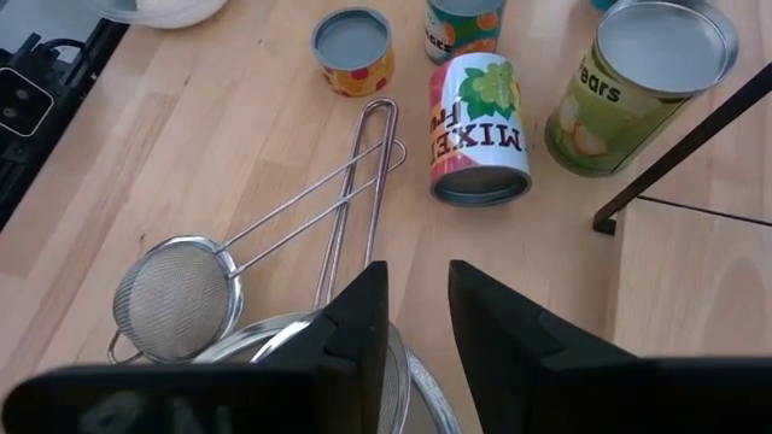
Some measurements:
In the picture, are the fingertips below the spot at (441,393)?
no
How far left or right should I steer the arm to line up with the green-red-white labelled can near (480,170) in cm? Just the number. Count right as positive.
4.7
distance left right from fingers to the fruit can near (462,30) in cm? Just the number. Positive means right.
4.6
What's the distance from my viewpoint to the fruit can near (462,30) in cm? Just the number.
28.6
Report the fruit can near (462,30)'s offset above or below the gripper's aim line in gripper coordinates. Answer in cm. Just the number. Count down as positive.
-8.3
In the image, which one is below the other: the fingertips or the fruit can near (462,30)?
the fingertips
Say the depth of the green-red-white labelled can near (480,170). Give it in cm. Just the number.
23.5
